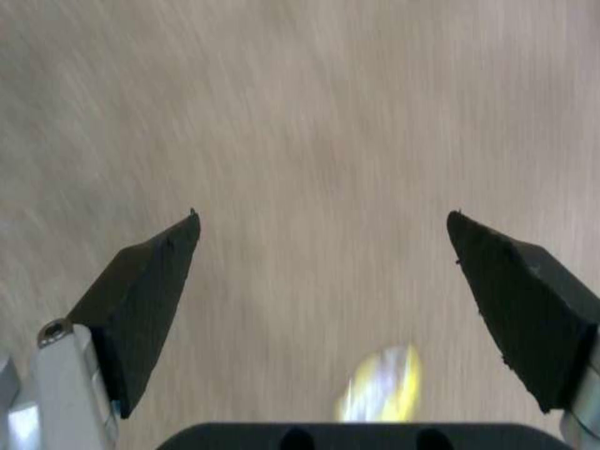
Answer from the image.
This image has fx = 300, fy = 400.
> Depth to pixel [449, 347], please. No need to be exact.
36 centimeters.
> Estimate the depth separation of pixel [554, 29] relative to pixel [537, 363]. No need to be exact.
33 centimeters.
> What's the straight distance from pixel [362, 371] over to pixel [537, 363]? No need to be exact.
30 centimeters.
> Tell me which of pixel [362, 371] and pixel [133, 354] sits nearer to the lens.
Pixel [133, 354].
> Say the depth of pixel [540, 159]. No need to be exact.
39 centimeters.
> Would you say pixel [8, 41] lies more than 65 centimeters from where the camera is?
No.
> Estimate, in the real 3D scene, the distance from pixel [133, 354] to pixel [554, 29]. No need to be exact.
56 centimeters.
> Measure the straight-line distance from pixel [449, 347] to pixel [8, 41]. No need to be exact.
66 centimeters.
